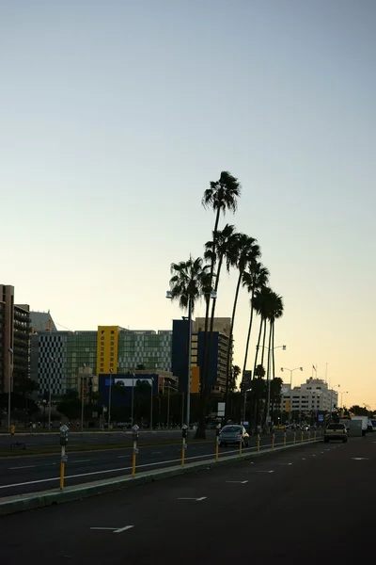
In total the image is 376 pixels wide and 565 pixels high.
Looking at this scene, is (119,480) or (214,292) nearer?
(119,480)

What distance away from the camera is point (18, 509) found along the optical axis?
15.7 metres

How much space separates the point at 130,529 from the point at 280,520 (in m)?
2.93

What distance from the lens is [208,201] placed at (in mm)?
74812

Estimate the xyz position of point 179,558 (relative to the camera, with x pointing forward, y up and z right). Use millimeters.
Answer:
(10508, -3288, -106)

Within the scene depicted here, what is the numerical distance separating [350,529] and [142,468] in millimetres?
16227

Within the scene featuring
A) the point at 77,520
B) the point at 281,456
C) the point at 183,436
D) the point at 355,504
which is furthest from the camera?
the point at 281,456

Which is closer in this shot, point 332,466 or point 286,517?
point 286,517

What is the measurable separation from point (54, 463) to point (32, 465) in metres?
1.39

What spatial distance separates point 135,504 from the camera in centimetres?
1739

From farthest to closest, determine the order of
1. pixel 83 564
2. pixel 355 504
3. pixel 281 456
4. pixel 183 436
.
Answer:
pixel 281 456 > pixel 183 436 > pixel 355 504 > pixel 83 564

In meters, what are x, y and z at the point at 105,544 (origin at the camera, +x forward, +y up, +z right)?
(11.65, -3.46, -1.09)

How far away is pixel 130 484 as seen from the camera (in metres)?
22.1

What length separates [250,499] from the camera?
1894 centimetres

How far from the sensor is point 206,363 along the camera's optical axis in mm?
72250

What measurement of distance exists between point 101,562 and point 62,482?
8406mm

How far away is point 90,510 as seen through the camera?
16.0 meters

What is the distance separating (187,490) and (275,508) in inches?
188

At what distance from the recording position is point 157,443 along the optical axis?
61719 millimetres

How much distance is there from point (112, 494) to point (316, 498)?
453 centimetres

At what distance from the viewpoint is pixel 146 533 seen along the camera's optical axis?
1286 cm

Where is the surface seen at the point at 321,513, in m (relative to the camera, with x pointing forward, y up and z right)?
(16.23, -4.25, 2.47)
